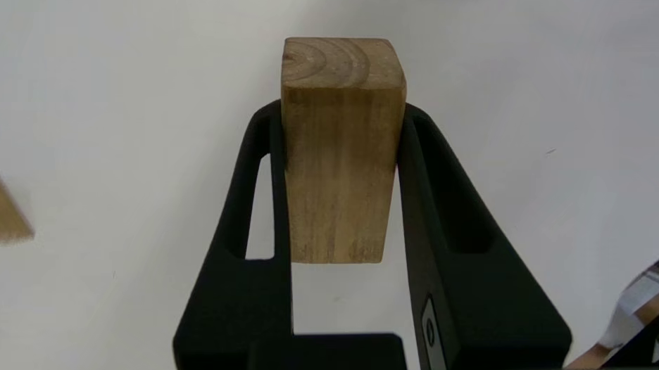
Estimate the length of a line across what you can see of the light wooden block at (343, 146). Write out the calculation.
Real size ≈ 6.2 cm
Edges: (343, 38), (343, 262)
Size in pixels = 262 - 38 = 224 px
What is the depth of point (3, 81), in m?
0.256
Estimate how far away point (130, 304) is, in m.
0.319
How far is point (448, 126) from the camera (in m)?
0.249
